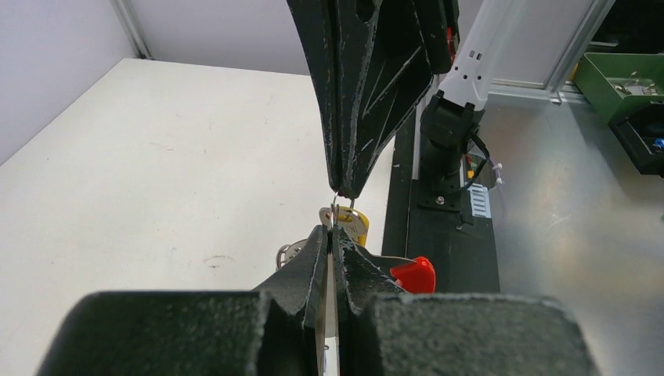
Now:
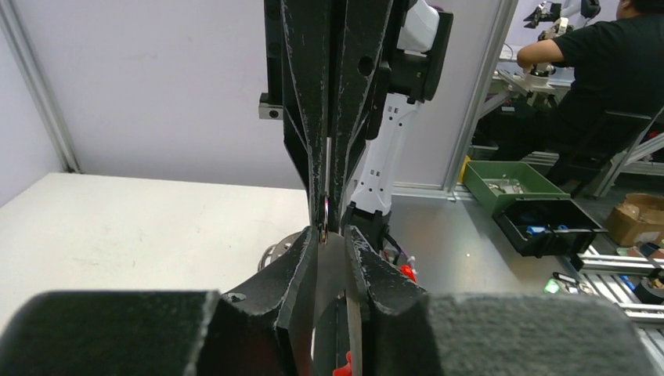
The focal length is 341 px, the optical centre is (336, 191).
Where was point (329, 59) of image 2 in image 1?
moved
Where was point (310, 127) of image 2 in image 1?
moved
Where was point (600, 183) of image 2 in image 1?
out of view
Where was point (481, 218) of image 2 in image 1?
[591, 126]
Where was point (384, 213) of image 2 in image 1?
[476, 108]
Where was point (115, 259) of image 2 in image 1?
[188, 146]
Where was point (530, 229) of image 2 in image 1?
[659, 141]
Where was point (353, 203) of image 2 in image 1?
[440, 94]
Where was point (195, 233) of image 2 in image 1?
[262, 124]
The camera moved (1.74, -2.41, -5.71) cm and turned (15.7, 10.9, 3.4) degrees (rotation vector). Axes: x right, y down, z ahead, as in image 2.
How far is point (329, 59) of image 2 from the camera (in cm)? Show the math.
In image 1: it moved, so can't triangulate
Depth by eye ≈ 16.3 cm
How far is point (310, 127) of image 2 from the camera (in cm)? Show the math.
In image 1: it moved, so can't triangulate
Depth by eye ≈ 16.3 cm
